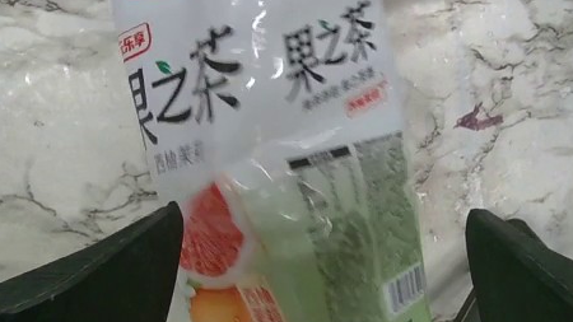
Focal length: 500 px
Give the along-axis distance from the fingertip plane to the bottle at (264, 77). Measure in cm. 4.3
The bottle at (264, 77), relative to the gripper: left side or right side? left
